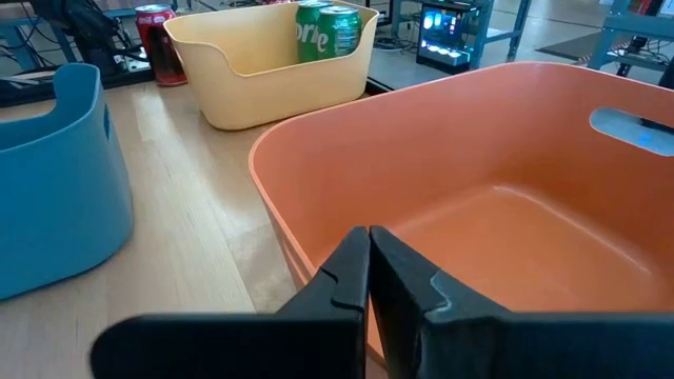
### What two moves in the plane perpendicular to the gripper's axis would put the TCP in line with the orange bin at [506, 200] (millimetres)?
Move the gripper 150 mm to the right and 68 mm down.

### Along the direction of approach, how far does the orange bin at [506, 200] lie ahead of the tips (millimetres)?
Around 201 mm to go.

